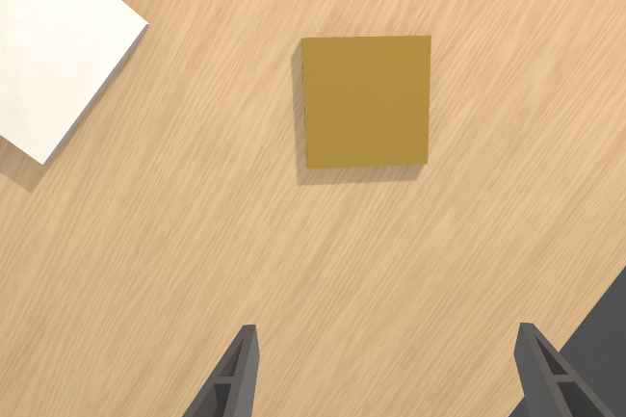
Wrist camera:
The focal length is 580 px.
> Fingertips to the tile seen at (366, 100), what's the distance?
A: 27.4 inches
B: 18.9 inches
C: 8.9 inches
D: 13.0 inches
C: 8.9 inches
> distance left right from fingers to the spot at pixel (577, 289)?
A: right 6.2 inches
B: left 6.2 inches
A: right 6.2 inches
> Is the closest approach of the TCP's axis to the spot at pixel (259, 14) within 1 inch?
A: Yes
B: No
B: No
